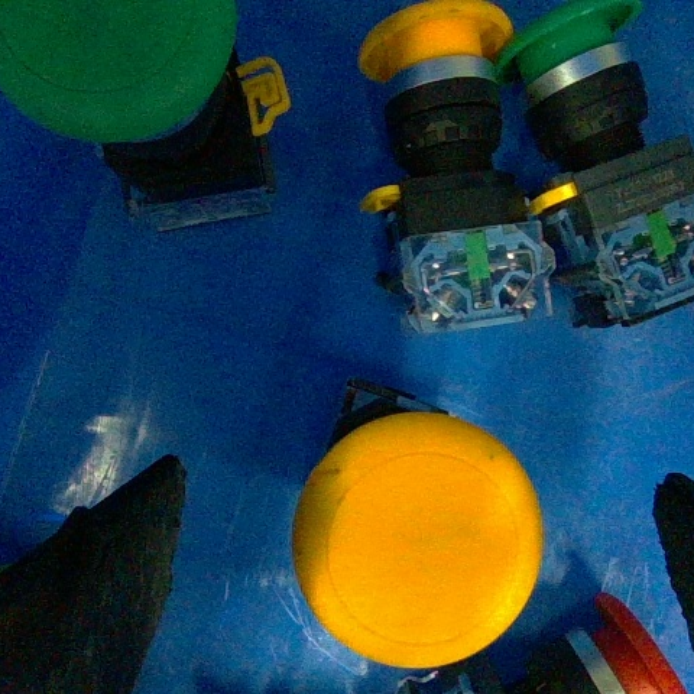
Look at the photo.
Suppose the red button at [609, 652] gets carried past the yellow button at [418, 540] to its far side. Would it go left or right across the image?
Left.
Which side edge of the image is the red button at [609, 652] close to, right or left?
Right.
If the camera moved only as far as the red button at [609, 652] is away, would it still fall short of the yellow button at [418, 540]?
No.
